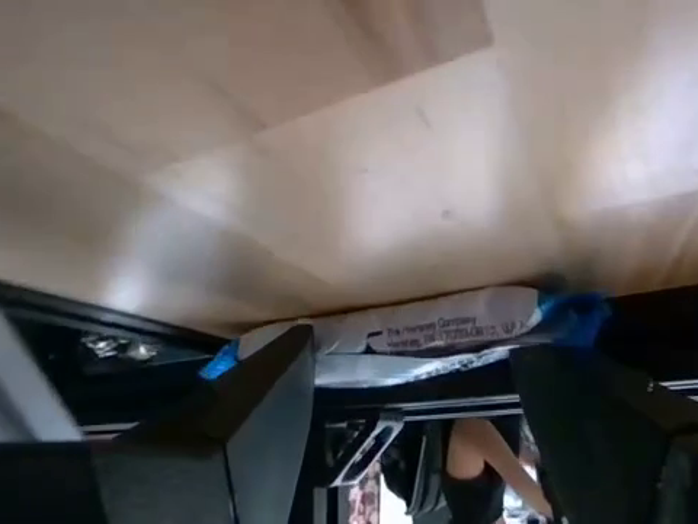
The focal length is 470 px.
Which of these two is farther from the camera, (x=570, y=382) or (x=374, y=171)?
(x=570, y=382)

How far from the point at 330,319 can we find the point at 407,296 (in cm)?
2.1

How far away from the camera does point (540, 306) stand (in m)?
0.09

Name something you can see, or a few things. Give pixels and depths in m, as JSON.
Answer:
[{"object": "shiny blue-and-white bar", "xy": [403, 328], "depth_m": 0.100}]

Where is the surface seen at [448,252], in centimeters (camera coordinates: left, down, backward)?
(-1.6, -0.2, -7.6)

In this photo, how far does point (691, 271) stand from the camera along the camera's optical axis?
8.7 cm

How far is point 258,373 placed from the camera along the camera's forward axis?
80 millimetres

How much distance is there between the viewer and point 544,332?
9.0cm

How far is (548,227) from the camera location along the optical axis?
0.07 metres

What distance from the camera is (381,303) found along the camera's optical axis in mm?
104

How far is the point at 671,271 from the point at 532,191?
52 mm

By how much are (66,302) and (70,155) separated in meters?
0.06

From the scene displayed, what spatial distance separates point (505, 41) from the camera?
1.35 inches

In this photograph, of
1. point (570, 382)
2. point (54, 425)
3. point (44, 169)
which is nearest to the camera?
point (44, 169)

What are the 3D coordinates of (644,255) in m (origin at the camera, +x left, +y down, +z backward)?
(-0.051, -0.001, -0.078)

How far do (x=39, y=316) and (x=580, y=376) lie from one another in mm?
104

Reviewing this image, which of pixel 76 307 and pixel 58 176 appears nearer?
pixel 58 176

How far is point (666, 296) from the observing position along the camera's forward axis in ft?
0.33
